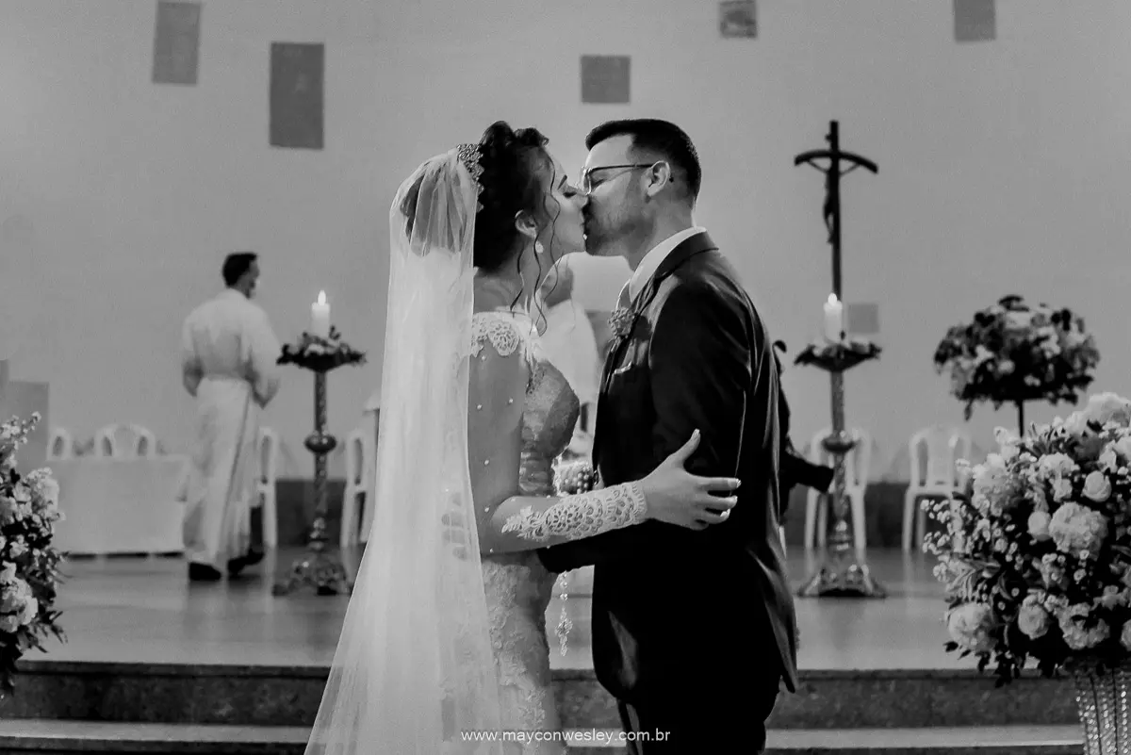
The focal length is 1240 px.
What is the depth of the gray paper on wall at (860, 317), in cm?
965.6
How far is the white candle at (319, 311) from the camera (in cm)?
603.9
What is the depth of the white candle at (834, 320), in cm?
597.7
